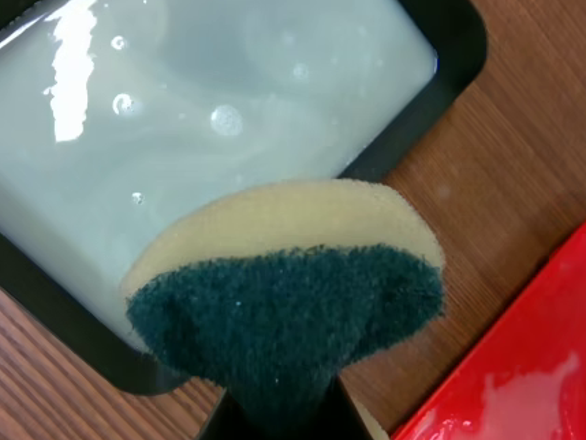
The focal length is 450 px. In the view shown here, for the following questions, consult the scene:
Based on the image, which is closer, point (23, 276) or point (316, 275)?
point (316, 275)

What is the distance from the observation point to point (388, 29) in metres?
0.271

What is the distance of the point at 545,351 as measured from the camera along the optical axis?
31.9 cm

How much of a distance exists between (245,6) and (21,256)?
177 millimetres

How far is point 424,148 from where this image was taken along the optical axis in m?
0.287

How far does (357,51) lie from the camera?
26.6 cm

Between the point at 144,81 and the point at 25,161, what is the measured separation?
0.236 feet

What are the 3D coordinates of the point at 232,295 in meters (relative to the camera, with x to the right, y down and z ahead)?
(-0.009, 0.011, 0.067)

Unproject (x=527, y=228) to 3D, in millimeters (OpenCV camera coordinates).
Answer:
(165, 6, 313)

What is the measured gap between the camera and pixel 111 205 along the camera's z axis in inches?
9.05

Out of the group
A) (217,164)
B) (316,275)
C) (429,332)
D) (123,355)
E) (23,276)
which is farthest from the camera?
(429,332)

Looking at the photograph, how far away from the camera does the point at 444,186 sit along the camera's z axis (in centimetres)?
29.2

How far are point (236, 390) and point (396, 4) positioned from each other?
0.267m

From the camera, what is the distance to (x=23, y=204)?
21.8cm

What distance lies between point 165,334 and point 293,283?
2.3cm

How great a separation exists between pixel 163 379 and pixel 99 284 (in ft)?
0.194

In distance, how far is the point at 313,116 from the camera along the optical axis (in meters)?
0.260

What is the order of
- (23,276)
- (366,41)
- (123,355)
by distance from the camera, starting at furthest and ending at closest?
(366,41), (123,355), (23,276)

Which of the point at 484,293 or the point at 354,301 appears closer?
the point at 354,301

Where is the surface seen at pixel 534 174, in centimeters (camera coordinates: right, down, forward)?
(17.0, -3.2, 31.3)

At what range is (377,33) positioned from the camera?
0.884 feet

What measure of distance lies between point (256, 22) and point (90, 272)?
0.163 meters

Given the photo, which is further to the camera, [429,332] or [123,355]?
[429,332]
